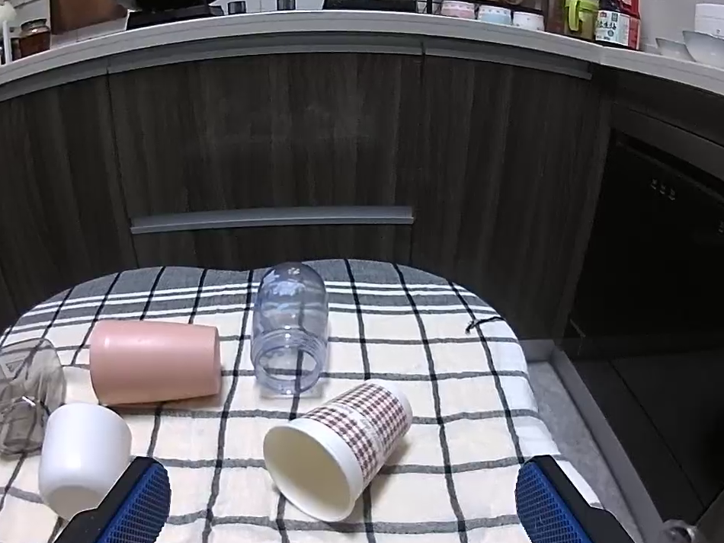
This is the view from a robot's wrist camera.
Prompt: What would the paper cup at pixel (340, 450) measure tip to tip?
Response: 102 millimetres.

Prompt: Is the paper cup at pixel (340, 450)'s width under 140 millimetres?
Response: Yes.

Prompt: Hey, which is nearer the camera, the small table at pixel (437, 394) or the white cup at pixel (81, 454)?
Response: The white cup.

Prompt: I'd like the distance from the camera to the paper cup at pixel (340, 450).
Response: 265 millimetres.

